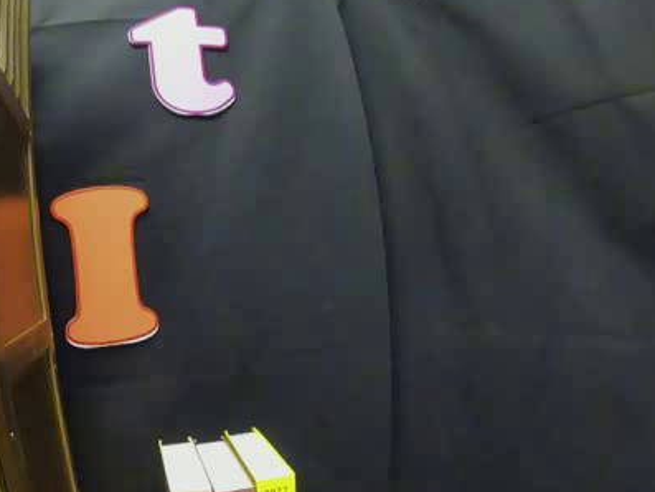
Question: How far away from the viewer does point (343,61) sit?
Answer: About 112.4cm.

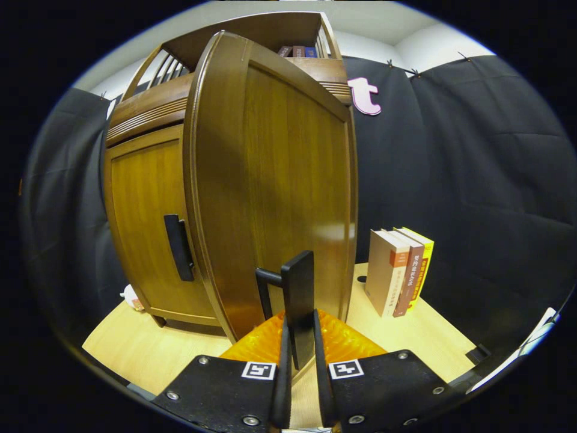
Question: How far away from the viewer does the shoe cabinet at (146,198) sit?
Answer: About 31.7cm.

